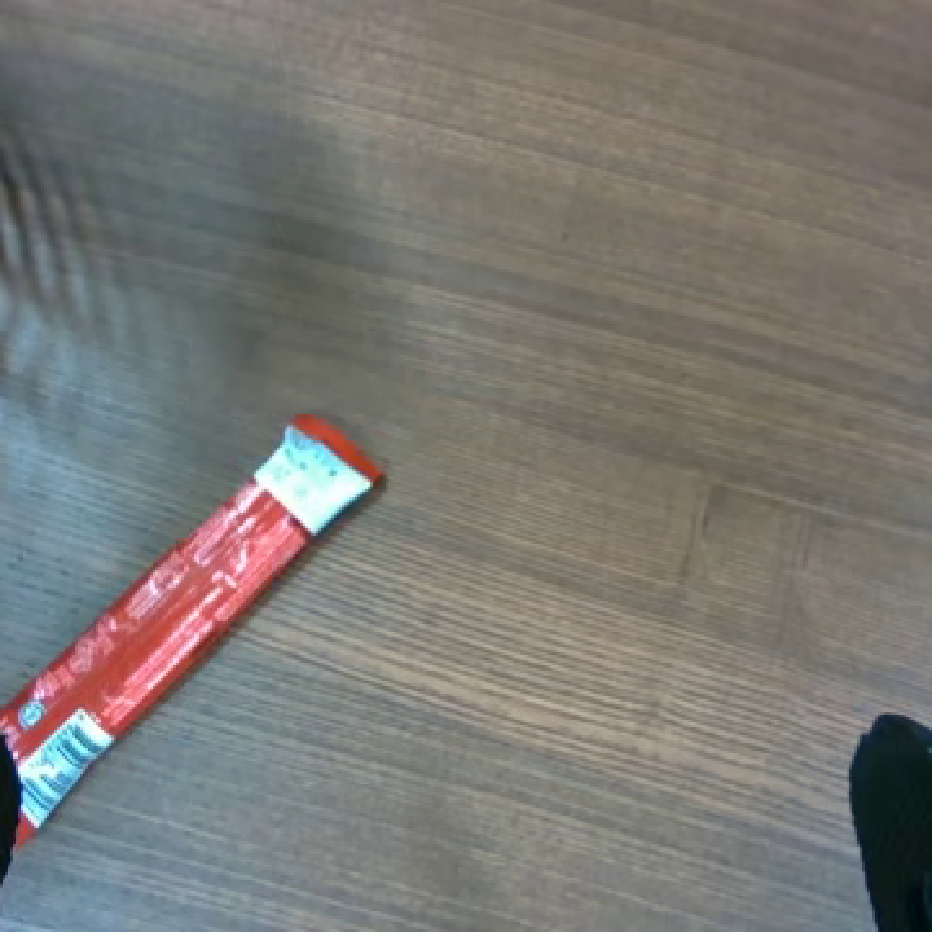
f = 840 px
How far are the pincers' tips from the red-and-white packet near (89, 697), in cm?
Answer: approx 18.4 cm
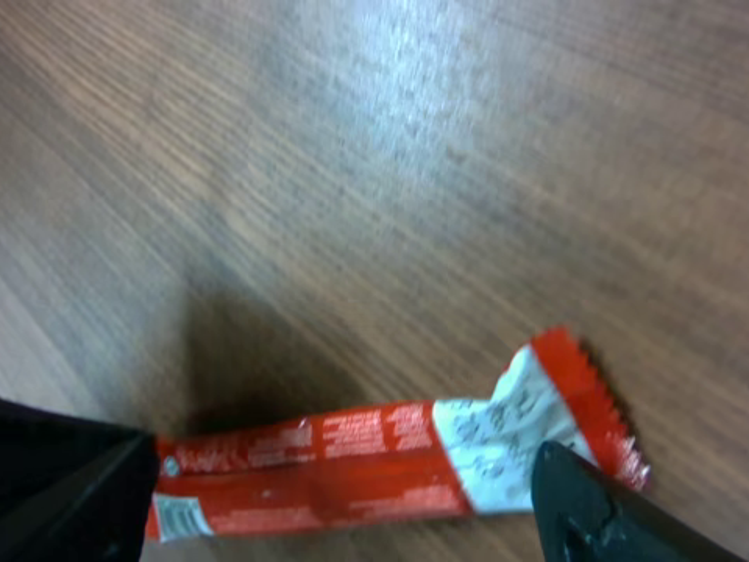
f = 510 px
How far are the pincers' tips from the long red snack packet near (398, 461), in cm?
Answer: approx 2.3 cm
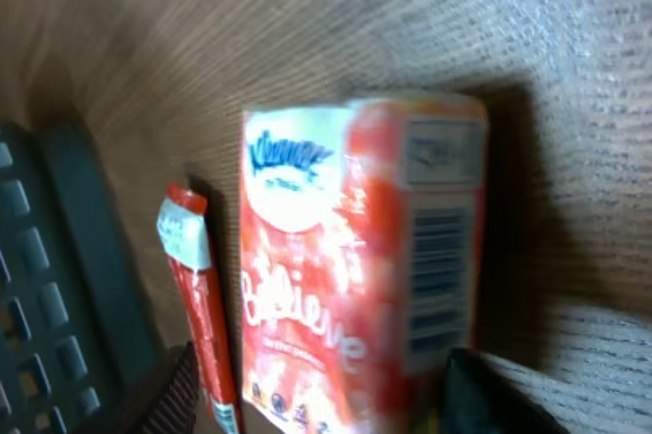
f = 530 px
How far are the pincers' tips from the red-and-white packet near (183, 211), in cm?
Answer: approx 12.7 cm
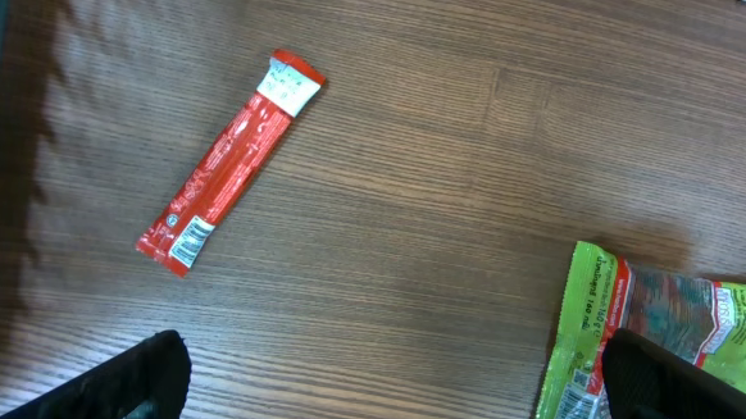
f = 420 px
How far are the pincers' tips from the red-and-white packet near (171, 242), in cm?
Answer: approx 21.0 cm
